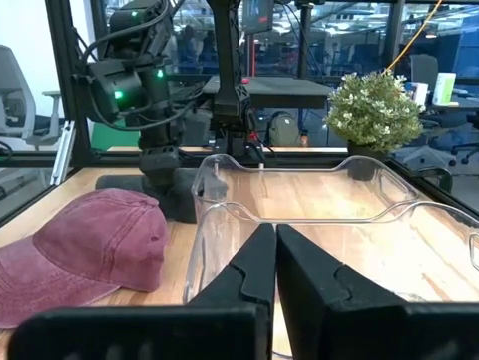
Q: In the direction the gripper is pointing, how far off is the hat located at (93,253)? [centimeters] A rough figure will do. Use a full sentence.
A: Depth-wise, along the approach, the hat located at (93,253) lies in front of the fingers by 21 cm.
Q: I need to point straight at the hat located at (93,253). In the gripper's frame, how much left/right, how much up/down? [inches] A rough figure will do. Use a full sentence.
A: Aligning the claw with the hat located at (93,253) in gripper coordinates takes 7 in to the left and 6 in down.
